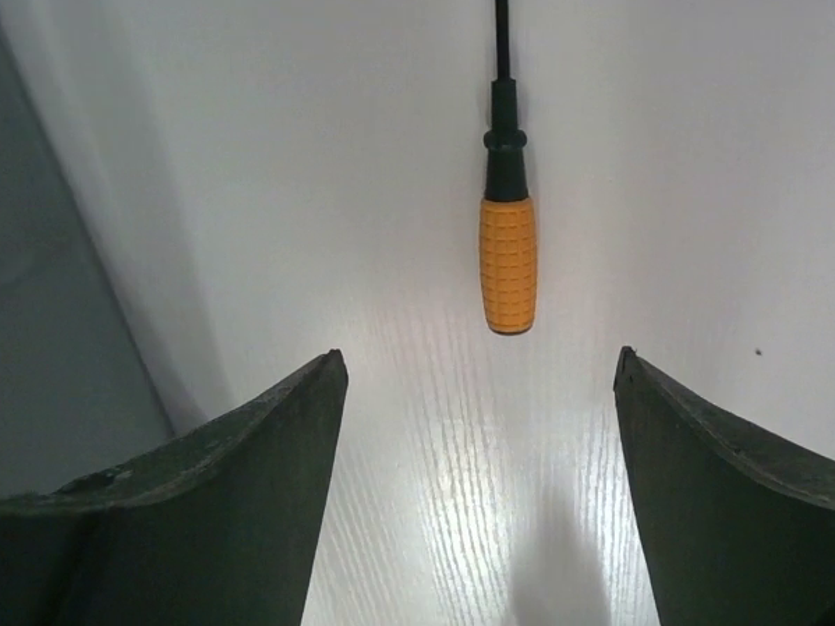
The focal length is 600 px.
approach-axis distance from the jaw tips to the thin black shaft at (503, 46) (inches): 4.5
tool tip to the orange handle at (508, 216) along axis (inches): 3.2
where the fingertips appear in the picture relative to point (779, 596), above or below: above
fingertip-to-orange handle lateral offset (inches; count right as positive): +0.4
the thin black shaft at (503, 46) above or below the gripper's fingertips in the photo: above
